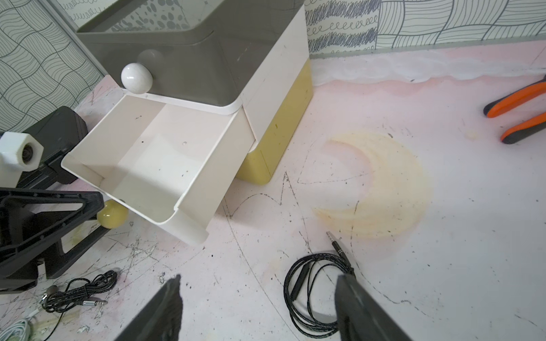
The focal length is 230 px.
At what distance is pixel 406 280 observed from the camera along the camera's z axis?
242 mm

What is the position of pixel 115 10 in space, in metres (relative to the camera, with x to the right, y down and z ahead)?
(-0.199, -0.188, 0.264)

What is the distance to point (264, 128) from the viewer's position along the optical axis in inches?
10.96

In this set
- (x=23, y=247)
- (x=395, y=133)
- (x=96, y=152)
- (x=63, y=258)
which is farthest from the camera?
(x=395, y=133)

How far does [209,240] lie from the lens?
0.308m

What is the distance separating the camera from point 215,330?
25.2cm

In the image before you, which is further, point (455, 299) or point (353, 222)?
point (353, 222)

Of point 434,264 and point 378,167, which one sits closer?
point 434,264

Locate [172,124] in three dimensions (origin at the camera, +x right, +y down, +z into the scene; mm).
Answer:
(-149, -65, 325)

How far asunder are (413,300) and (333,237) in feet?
0.288

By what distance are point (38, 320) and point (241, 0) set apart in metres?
0.456

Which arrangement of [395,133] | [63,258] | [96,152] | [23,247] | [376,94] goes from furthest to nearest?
[376,94]
[395,133]
[96,152]
[63,258]
[23,247]

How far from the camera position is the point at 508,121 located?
0.306 meters

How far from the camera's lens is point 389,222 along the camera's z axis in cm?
27.3

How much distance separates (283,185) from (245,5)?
0.209 m

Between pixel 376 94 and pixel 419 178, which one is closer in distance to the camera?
pixel 419 178

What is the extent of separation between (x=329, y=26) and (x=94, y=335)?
0.592 meters

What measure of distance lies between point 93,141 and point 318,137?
31.6 cm

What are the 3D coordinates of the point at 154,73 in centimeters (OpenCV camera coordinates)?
(-12.3, -9.3, 22.2)

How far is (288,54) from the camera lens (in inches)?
11.41

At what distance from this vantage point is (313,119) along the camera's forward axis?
0.382 metres

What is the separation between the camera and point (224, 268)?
0.932ft

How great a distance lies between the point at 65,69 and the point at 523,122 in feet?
3.236
